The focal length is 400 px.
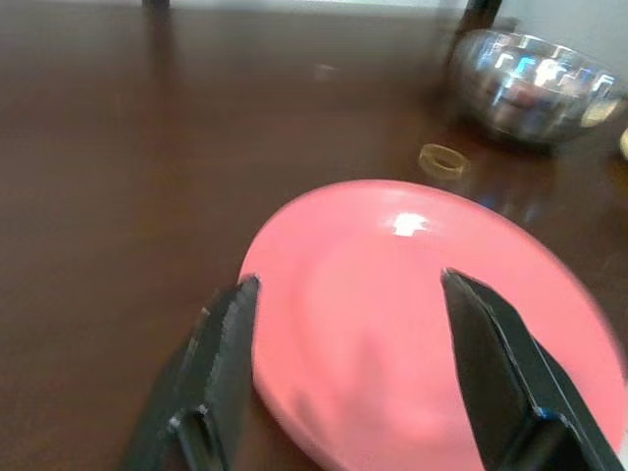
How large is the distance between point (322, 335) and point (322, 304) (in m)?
0.019

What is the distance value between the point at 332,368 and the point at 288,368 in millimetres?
22

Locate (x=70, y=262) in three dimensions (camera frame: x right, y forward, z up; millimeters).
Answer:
(-133, 213, -16)

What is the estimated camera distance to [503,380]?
0.074 meters

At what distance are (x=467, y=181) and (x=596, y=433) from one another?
28.7cm

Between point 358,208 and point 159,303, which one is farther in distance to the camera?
point 358,208

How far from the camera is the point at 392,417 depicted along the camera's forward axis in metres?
0.172

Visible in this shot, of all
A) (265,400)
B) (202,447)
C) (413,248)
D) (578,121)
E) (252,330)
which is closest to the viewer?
(202,447)

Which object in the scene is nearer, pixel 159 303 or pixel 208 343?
pixel 208 343

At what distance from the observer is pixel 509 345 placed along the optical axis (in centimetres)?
7.5

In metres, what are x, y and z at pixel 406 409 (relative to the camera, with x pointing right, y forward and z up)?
(0.039, 0.175, -0.078)

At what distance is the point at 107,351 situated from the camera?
0.590ft

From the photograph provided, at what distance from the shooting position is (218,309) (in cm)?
8.5

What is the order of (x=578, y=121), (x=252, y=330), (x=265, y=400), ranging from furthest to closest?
(x=578, y=121), (x=265, y=400), (x=252, y=330)

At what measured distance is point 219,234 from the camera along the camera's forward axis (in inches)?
9.46

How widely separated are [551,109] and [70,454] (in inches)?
16.63

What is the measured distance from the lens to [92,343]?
182mm

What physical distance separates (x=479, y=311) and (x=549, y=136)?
0.364m

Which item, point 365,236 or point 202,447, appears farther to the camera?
point 365,236

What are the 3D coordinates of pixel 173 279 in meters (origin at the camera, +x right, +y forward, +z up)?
(-0.077, 0.213, -0.024)

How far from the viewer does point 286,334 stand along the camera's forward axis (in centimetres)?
19.2

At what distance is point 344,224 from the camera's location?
25.5 cm

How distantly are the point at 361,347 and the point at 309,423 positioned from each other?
5.0 centimetres
